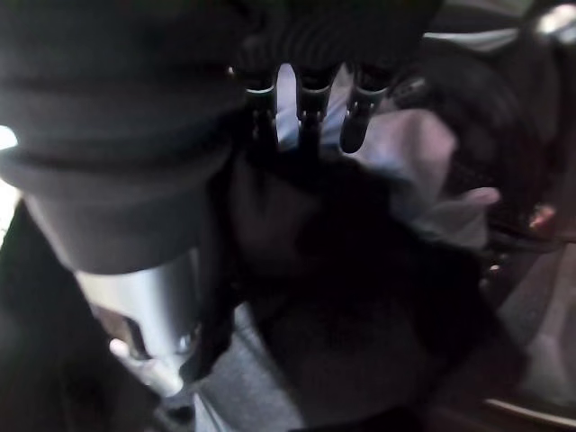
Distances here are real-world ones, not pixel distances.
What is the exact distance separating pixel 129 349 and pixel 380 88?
0.130 metres

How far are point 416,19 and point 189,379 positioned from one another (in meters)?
0.127

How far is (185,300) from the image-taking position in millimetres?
83

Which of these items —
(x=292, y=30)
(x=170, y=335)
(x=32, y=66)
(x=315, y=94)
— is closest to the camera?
(x=32, y=66)

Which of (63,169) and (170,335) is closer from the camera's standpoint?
(63,169)

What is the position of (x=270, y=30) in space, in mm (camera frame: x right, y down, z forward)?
(-1, -42, 59)

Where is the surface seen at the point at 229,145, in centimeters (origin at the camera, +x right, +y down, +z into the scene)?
(-1.1, -2.0, 6.7)

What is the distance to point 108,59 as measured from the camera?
42mm

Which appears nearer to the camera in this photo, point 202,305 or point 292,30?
point 292,30

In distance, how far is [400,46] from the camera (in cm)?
7.0

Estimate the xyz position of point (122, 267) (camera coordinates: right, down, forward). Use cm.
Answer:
(-3.7, 0.9, 7.0)

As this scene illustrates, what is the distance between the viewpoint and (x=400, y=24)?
0.064 m

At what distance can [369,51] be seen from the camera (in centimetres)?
6.9

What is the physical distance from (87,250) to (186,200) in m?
0.026

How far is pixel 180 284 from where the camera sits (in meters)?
0.079

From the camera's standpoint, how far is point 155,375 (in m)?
0.095

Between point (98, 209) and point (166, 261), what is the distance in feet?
0.069

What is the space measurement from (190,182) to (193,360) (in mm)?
69

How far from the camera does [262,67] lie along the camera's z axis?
0.069 meters

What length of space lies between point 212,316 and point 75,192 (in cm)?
6.0

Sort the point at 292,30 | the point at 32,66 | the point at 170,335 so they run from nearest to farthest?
the point at 32,66 < the point at 292,30 < the point at 170,335

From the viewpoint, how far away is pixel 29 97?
0.043 metres

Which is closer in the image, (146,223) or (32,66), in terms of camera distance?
(32,66)
